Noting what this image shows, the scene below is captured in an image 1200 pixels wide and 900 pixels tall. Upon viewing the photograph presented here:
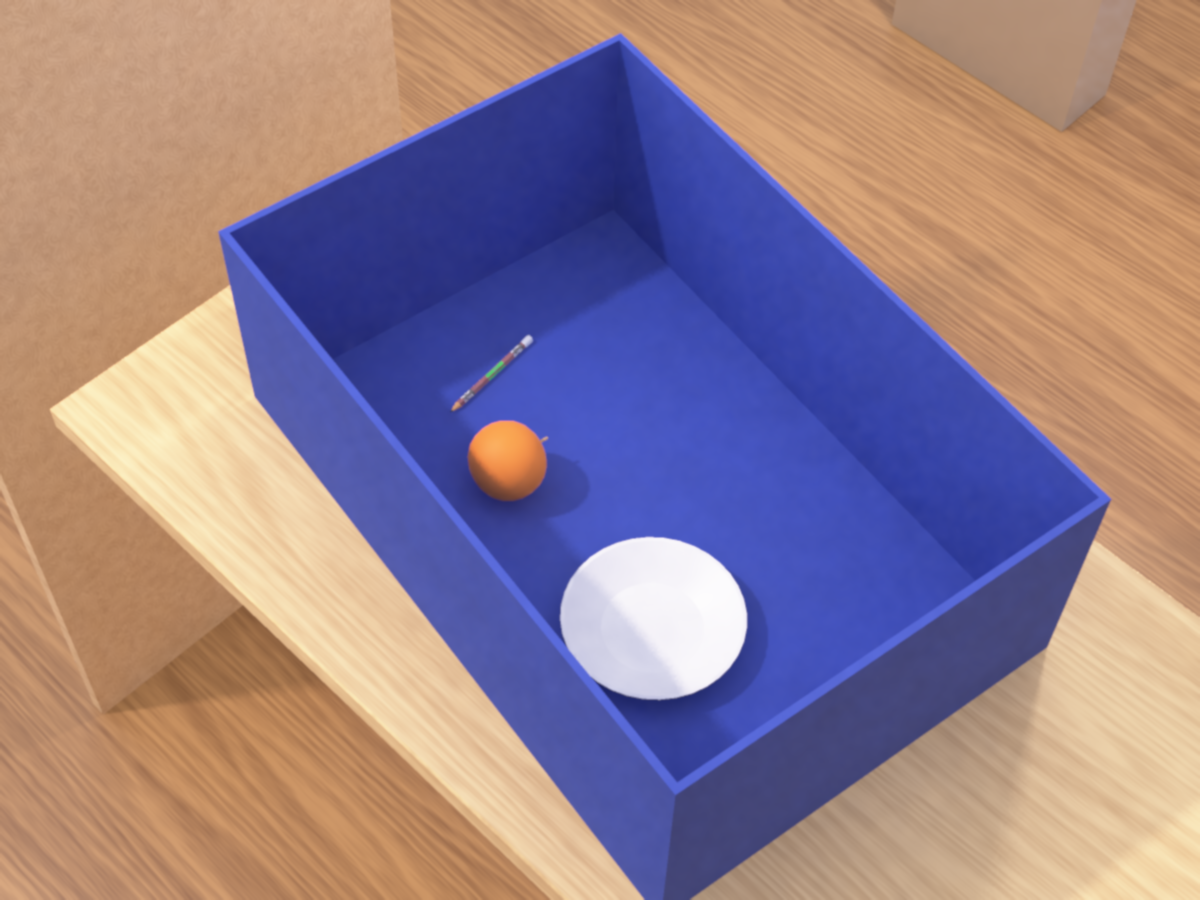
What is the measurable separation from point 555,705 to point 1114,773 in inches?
18.15

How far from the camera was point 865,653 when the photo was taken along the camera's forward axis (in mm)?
1541

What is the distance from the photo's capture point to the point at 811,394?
5.460 feet

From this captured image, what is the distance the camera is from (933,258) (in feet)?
9.394

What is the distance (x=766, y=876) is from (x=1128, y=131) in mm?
1939

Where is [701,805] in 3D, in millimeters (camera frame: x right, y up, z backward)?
(69, -241, -1279)

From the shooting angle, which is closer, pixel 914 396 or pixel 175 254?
pixel 914 396

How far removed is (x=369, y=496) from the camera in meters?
1.515

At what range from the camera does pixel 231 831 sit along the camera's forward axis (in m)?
2.307

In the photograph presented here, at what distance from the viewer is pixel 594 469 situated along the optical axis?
1.642m

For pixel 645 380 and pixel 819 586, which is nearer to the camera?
pixel 819 586

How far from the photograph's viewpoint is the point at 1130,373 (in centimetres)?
274.3

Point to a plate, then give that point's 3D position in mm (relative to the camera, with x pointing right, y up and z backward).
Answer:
(653, 618), at (44, -139, -1552)

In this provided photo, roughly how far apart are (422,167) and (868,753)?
2.002ft

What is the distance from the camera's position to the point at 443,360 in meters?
1.708

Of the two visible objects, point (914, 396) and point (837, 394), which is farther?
point (837, 394)

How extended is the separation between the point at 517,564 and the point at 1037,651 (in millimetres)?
435

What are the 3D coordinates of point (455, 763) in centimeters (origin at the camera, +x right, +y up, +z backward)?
(-11.4, -24.6, -148.2)
